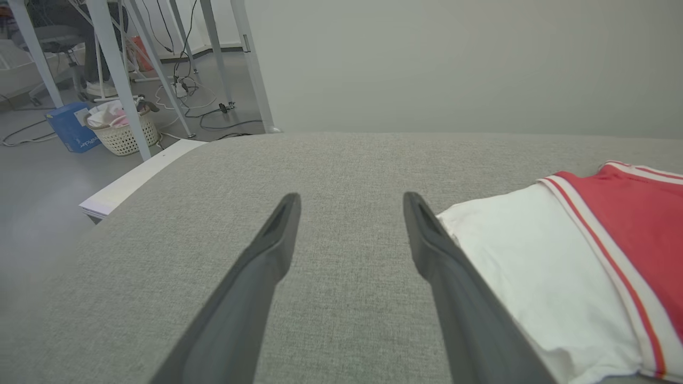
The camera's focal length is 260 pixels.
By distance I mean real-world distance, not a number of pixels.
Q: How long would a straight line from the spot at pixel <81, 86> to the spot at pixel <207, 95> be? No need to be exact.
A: 101 centimeters
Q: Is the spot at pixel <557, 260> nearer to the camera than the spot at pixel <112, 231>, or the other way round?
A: the spot at pixel <557, 260>
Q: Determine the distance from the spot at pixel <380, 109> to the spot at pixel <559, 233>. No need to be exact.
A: 44 centimeters
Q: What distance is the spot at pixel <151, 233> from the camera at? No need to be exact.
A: 24 centimeters
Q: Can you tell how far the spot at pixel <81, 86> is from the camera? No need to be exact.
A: 179 centimeters
